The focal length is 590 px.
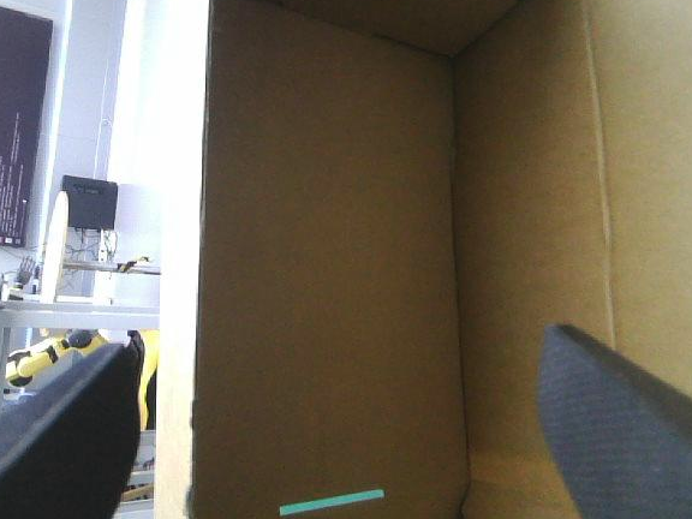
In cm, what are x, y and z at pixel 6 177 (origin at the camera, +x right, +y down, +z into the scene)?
(-233.2, -56.7, 402.6)

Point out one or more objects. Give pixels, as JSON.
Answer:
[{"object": "box", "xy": [453, 264]}]

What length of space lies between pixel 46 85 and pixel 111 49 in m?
0.524

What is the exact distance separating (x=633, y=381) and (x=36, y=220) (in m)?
4.610

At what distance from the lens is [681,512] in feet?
0.257

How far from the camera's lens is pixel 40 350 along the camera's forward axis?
2.621 m

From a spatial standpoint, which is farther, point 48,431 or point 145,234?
point 145,234

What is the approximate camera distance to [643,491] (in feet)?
0.288

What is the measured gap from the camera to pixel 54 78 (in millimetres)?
4093

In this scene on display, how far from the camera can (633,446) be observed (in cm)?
8.9

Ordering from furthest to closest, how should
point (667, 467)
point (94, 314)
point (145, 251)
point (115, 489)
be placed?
point (145, 251), point (94, 314), point (115, 489), point (667, 467)

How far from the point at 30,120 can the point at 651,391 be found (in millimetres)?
4655

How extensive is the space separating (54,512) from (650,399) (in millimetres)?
88

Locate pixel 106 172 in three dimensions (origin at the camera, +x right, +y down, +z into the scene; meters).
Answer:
(-1.748, -0.637, 4.271)

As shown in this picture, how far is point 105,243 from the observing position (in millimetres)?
4092

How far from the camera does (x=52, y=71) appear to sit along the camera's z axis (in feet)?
13.423

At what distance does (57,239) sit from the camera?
2879mm

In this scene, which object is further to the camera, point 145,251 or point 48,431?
point 145,251
